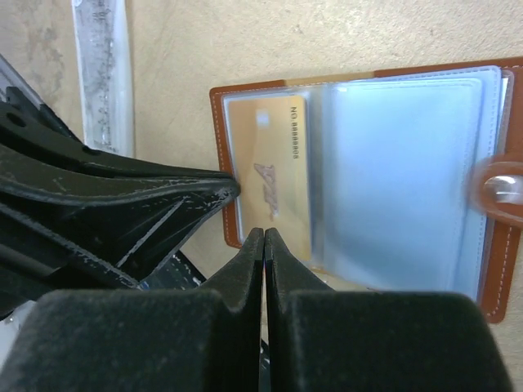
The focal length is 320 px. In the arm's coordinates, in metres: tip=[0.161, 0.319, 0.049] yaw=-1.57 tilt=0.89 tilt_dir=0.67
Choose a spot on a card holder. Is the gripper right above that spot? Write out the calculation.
Card holder: pixel (500, 255)
Where the gripper would land: (298, 219)
Offset right in the picture ≈ 0.090 m
Offset up in the picture ≈ -0.001 m
Picture right, in the arm's axes = (cos(yaw), sin(yaw)) = (cos(-1.57), sin(-1.57)) = (0.001, -1.000)
Picture up, in the arm's axes = (-sin(yaw), cos(yaw)) = (1.000, 0.001)
Move = offset right × picture right + offset up × picture up = 0.090 × (0.001, -1.000) + (-0.001) × (1.000, 0.001) = (-0.001, -0.090) m
Goal = tip + move = (0.161, 0.319) + (-0.001, -0.090) = (0.160, 0.229) m
Length of the move = √((-0.001)² + (-0.090)²) = 0.090 m
Lined up (within 0.02 m)? 0.090 ≥ 0.02, so no
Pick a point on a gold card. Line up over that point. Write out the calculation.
Gold card: pixel (267, 136)
Where the gripper would land: (298, 219)
Offset right in the picture ≈ -0.018 m
Offset up in the picture ≈ 0.043 m
Picture right, in the arm's axes = (cos(yaw), sin(yaw)) = (cos(-1.57), sin(-1.57)) = (0.001, -1.000)
Picture up, in the arm's axes = (-sin(yaw), cos(yaw)) = (1.000, 0.001)
Move = offset right × picture right + offset up × picture up = -0.018 × (0.001, -1.000) + 0.043 × (1.000, 0.001) = (0.043, 0.018) m
Goal = tip + move = (0.161, 0.319) + (0.043, 0.018) = (0.204, 0.337) m
Length of the move = √(0.043² + 0.018²) = 0.047 m
Lined up already (within 0.02 m)? 0.047 ≥ 0.02, so no
